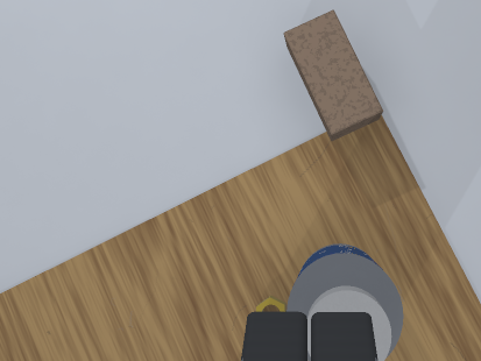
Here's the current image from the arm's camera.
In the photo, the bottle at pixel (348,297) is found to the right of the gripper.
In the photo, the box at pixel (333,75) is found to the right of the gripper.
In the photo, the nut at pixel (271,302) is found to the left of the gripper.
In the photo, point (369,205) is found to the right of the gripper.
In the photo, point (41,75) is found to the left of the gripper.
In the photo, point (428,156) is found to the right of the gripper.
